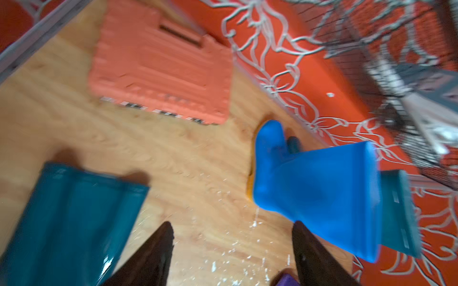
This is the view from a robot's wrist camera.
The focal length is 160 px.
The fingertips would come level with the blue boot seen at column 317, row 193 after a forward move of 16.4 cm.
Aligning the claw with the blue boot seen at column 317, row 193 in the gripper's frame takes 16.3 cm to the right and 13.5 cm down.
